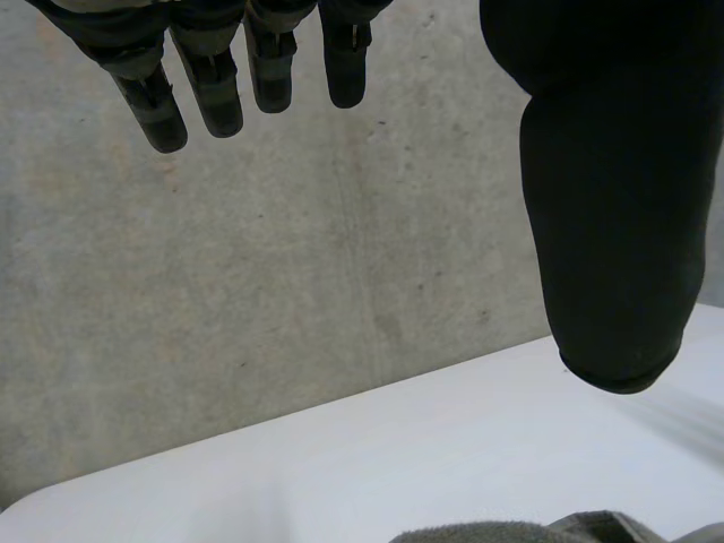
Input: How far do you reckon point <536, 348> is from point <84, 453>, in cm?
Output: 74.3 centimetres
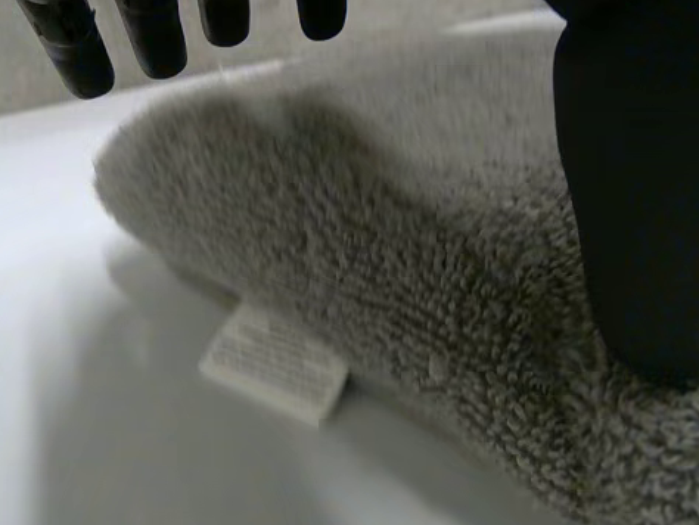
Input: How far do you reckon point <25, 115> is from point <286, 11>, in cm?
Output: 30.5 centimetres
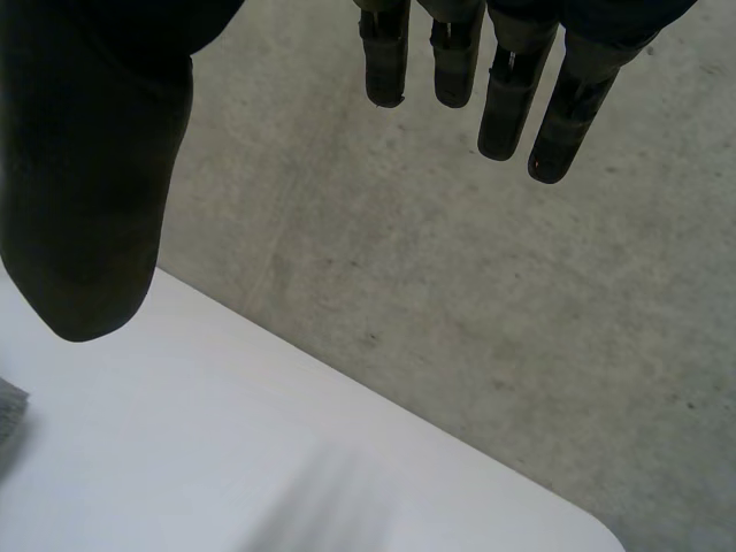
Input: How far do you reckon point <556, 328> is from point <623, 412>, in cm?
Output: 15.0 centimetres
